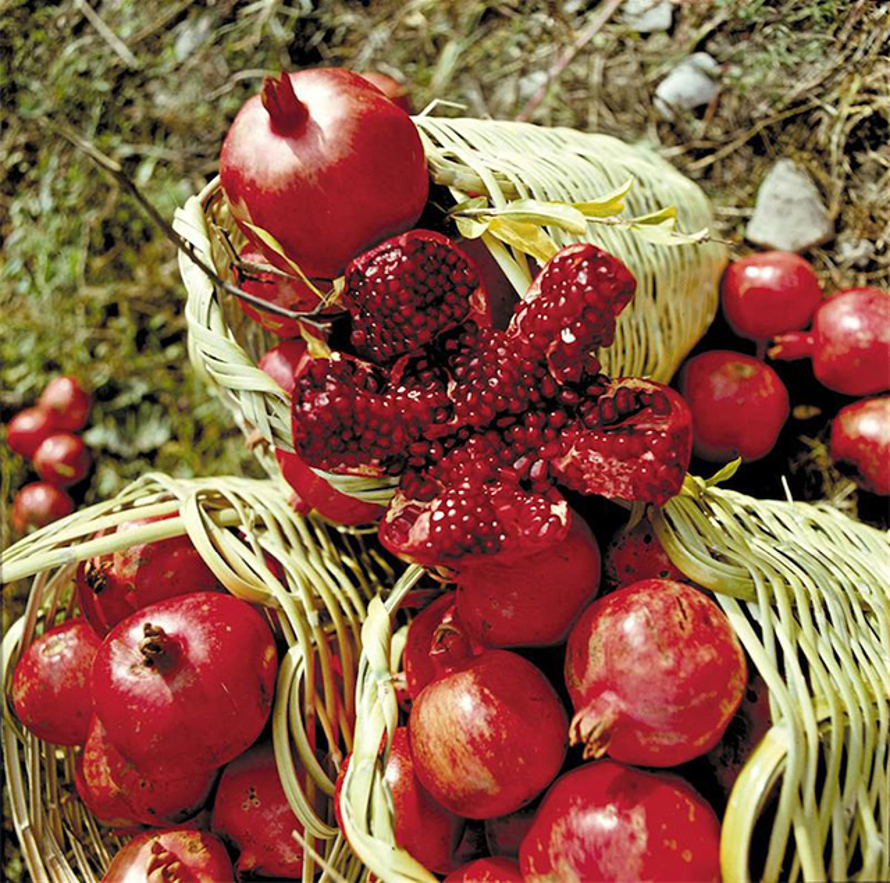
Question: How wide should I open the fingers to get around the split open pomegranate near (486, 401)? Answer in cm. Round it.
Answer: 19 cm

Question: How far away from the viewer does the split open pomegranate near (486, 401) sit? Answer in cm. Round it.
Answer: 67 cm

